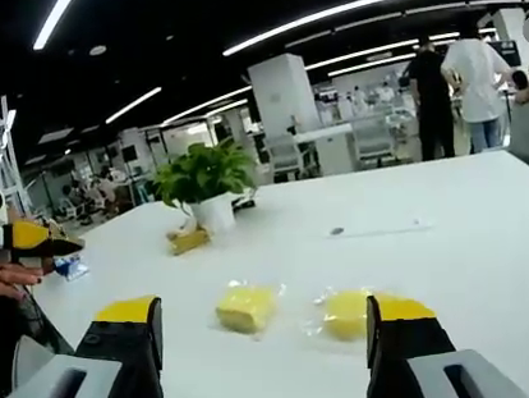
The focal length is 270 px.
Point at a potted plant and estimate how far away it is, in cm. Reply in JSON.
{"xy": [199, 179], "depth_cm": 81.8}
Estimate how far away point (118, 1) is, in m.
2.079
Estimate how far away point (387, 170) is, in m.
1.088
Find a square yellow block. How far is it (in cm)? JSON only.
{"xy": [244, 310], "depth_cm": 41.6}
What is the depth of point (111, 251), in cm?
104.3
